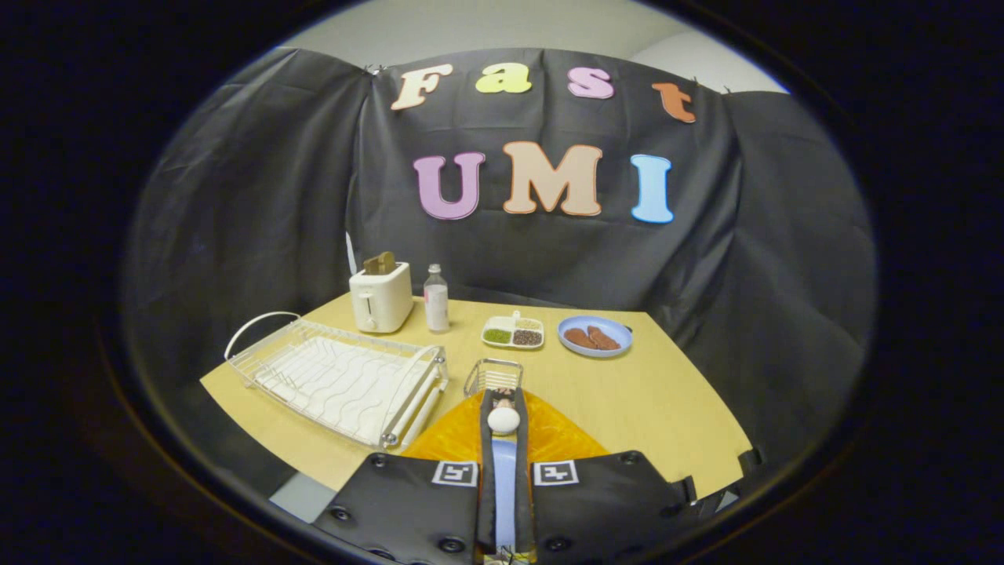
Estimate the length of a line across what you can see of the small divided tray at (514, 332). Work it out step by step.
Real size ≈ 16.2 cm
Edges: (484, 326), (544, 332)
Apparent size = √((544 − 484)² + (332 − 326)²) = 60 px
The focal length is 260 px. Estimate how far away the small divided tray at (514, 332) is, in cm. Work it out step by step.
Depth = focal length × real size ÷ apparent size = 260 × 16.2 ÷ 60 = 70.2 cm
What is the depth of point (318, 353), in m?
0.491
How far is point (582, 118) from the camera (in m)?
0.738
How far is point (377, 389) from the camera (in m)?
0.417
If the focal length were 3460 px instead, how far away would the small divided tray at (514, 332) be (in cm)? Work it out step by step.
Depth = focal length × real size ÷ apparent size = 3460 × 16.2 ÷ 60 = 934.2 cm
